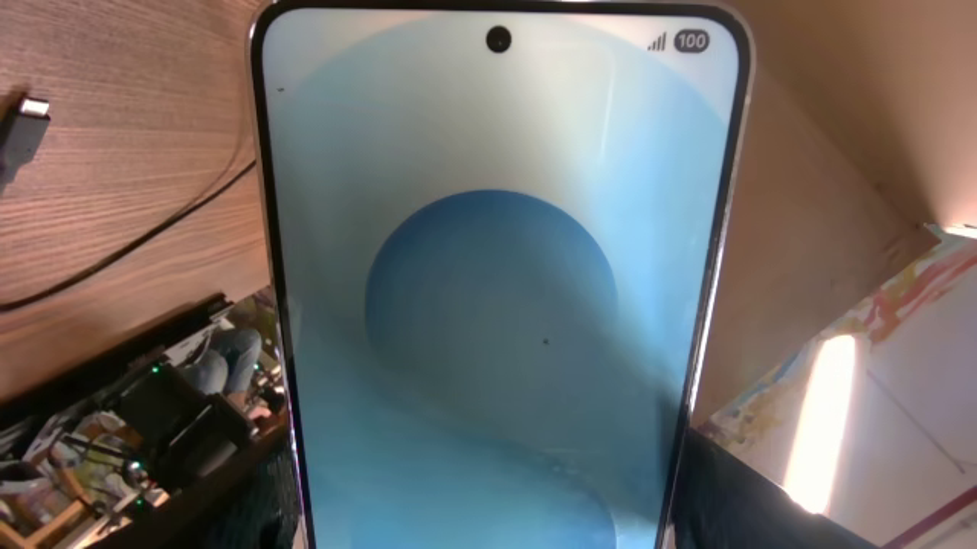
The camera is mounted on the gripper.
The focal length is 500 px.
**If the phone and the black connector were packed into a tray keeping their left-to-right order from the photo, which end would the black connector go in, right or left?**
left

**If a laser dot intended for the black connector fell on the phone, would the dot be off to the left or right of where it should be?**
right

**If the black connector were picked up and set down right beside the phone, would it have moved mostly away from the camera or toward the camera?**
toward the camera

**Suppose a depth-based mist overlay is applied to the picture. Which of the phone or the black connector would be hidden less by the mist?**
the phone

